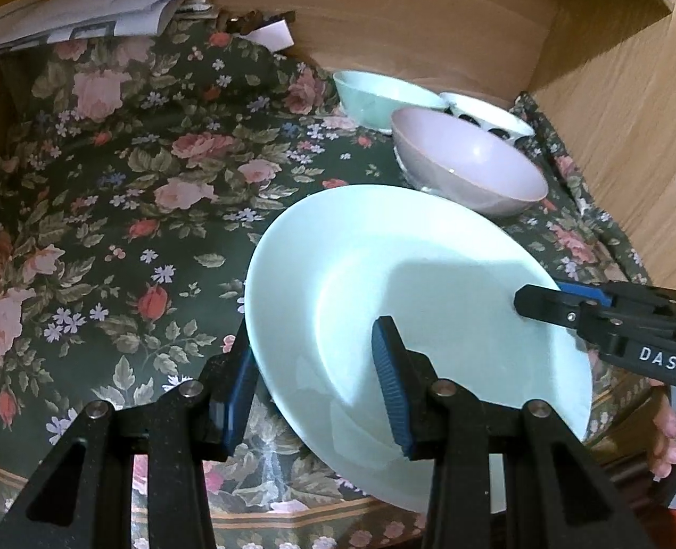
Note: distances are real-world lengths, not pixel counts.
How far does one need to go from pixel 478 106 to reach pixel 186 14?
424 millimetres

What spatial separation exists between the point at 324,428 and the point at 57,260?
0.20 m

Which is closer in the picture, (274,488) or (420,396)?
(420,396)

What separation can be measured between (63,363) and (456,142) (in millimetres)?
384

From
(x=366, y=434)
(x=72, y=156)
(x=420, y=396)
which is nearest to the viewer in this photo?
(x=420, y=396)

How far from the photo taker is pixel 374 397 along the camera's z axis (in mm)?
122

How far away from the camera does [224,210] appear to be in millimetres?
225

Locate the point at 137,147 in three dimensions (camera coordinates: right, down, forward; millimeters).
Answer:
(-188, -116, 246)

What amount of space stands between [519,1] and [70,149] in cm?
63.8

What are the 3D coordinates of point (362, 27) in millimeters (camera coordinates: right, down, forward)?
(38, -329, 346)

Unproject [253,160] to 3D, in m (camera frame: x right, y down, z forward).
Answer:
(-0.075, -0.101, 0.270)

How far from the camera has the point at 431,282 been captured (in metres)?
0.17

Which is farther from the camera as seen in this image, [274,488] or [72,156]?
[72,156]

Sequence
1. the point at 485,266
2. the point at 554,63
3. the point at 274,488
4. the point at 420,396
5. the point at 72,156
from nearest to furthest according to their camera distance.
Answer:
the point at 420,396
the point at 274,488
the point at 485,266
the point at 72,156
the point at 554,63

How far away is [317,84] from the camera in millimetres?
341

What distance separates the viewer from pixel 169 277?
180 mm

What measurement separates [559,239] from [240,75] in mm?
372

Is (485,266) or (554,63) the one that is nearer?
(485,266)

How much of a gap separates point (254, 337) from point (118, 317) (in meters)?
0.11

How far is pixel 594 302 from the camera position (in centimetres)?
13.2

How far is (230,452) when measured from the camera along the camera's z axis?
6.9 centimetres

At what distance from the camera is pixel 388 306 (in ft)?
0.51

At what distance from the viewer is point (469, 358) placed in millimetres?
149
